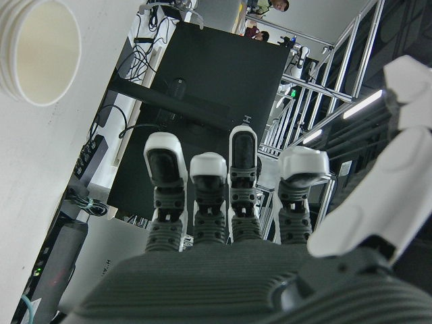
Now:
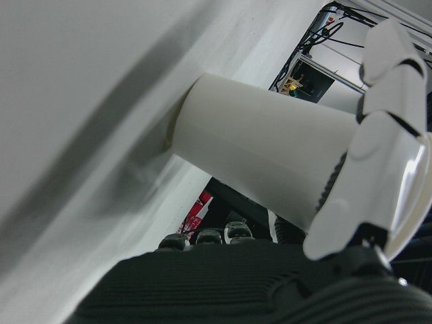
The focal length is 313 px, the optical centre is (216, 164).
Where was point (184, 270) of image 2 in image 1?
on the gripper
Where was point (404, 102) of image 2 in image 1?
out of view
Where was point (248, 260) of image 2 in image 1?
on the gripper
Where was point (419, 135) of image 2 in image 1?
out of view
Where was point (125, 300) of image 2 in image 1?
on the gripper
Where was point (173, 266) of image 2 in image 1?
on the gripper
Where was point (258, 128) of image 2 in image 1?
out of view
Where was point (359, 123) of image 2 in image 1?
on the gripper
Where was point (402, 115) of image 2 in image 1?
out of view
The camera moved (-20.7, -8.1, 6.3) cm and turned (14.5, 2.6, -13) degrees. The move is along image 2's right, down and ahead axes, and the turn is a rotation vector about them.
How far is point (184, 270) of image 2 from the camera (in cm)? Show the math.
In image 1: it moves with the camera, so can't triangulate
Estimated depth ~ 8.9 cm
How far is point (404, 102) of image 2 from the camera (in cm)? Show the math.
In image 1: out of view, so can't triangulate
Estimated depth ~ 8.9 cm
